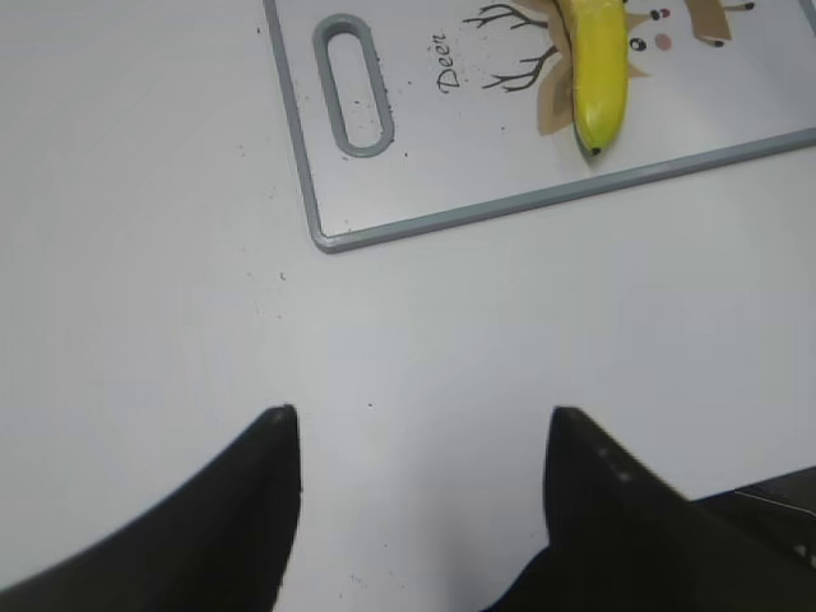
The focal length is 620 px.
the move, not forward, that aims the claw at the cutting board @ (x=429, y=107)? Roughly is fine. 1 centimetre right, 4 centimetres up
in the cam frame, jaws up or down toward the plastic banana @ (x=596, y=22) up
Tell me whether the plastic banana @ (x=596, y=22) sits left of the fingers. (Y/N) N
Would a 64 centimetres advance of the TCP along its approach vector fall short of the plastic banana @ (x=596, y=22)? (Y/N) N
